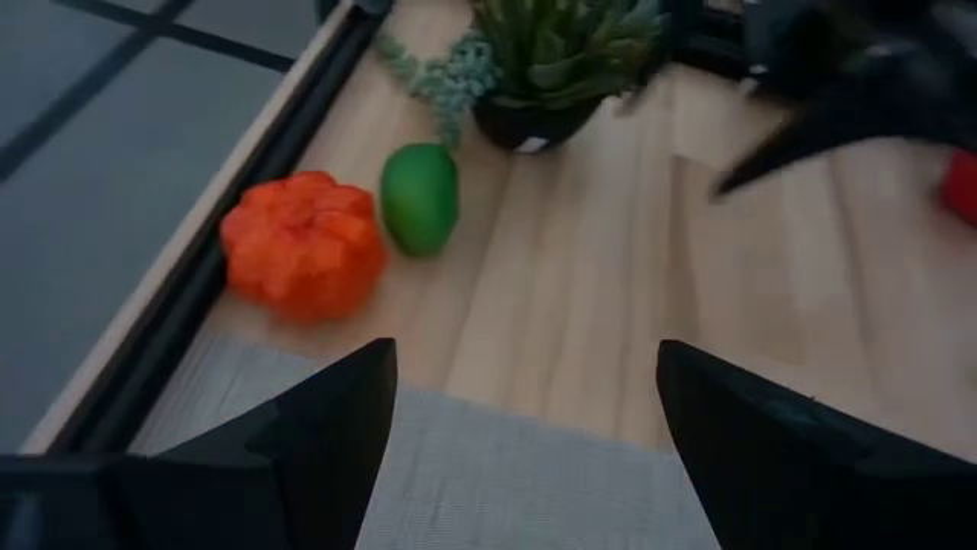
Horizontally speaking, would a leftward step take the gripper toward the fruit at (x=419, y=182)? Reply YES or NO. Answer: YES
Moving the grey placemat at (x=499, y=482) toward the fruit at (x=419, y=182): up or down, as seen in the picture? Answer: up
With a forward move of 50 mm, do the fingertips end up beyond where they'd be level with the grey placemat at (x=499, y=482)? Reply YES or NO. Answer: NO
